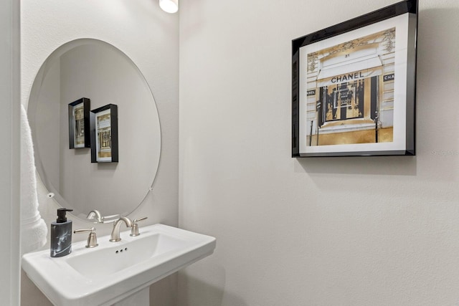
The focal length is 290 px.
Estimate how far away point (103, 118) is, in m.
1.291
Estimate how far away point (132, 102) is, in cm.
137.8
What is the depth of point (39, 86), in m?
1.097
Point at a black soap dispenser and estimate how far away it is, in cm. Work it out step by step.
Location: (61, 234)
Opposite edges: (59, 256), (63, 208)
Apparent span = √((63 - 59)² + (256 - 208)²) = 48 px
Actual span ≈ 17.6 cm
Depth = focal length · actual span / apparent span = 290 · 17.6 / 48 = 106.3 cm
